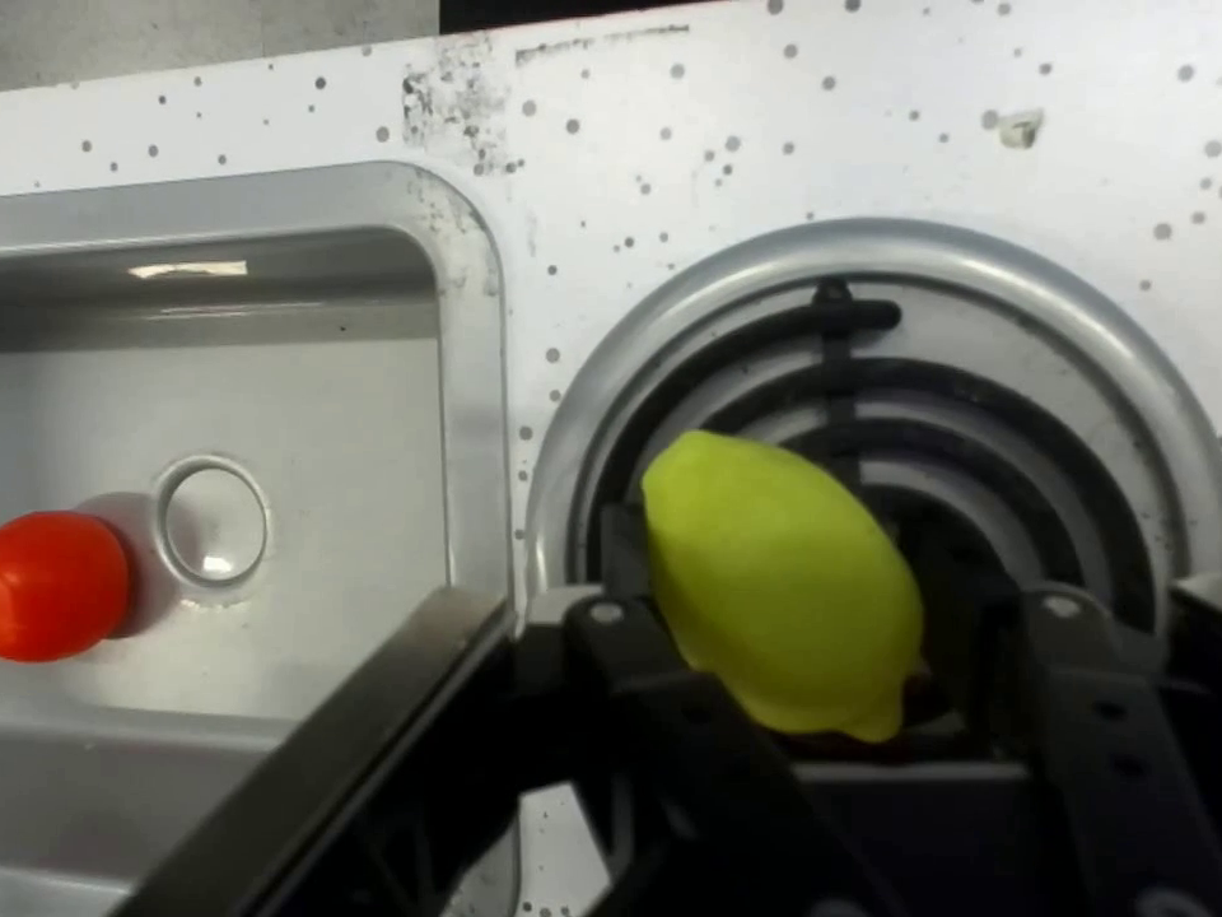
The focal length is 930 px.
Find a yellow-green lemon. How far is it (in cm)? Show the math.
Pixel: (782, 580)
Opposite edges: (647, 471), (903, 692)
Span in the image = sqrt((903 - 647)^2 + (692 - 471)^2) = 338 px
True span ≈ 5.6 cm
Depth = focal length * true span / span in the image = 930 * 5.6 / 338 = 15.4 cm
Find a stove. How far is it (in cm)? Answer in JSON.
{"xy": [890, 243], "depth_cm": 17.4}
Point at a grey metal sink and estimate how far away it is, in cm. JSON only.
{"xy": [472, 371], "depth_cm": 20.0}
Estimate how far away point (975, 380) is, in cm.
16.5
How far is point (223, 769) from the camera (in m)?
0.289
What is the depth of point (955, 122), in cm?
17.6
